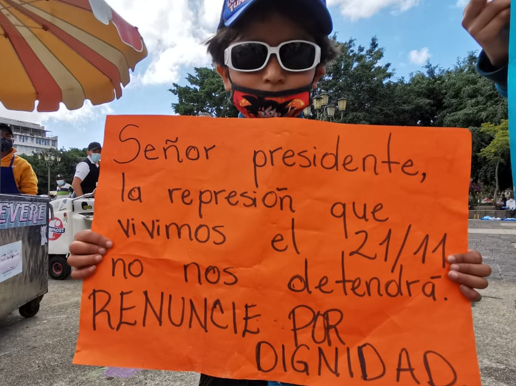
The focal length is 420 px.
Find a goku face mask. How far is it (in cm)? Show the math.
Position in the image: (270, 102)
Edge pixels: (232, 102), (310, 102)
Span in the image = 310 − 232 = 78 px
True span ≈ 12.9 cm
Depth = focal length × true span / span in the image = 420 × 12.9 / 78 = 69.5 cm
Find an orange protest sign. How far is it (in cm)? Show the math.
Position in the image: (283, 254)
Edge pixels: (94, 229), (456, 285)
Span in the image = √((456 − 94)² + (285 − 229)²) = 366 px
True span ≈ 53.7 cm
Depth = focal length × true span / span in the image = 420 × 53.7 / 366 = 61.6 cm
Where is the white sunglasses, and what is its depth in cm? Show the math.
Position in the image: (264, 52)
Edge pixels: (224, 57), (320, 54)
Span in the image = √((320 − 224)² + (57 − 54)²) = 96 px
True span ≈ 15.5 cm
Depth = focal length × true span / span in the image = 420 × 15.5 / 96 = 67.8 cm
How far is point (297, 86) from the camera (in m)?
0.69
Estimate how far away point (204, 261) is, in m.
0.62
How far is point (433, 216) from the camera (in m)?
0.60
